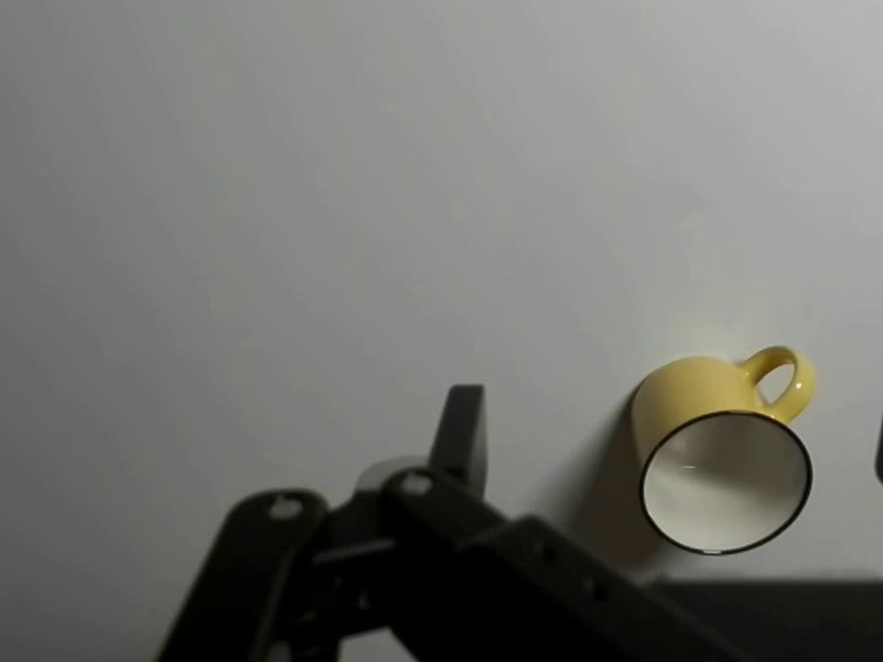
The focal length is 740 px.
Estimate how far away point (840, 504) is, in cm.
53.0
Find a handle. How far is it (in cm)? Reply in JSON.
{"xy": [774, 357], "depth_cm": 43.9}
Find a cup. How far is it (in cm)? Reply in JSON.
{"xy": [726, 480], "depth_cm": 48.4}
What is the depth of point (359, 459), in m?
0.50
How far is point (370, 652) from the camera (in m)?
0.57
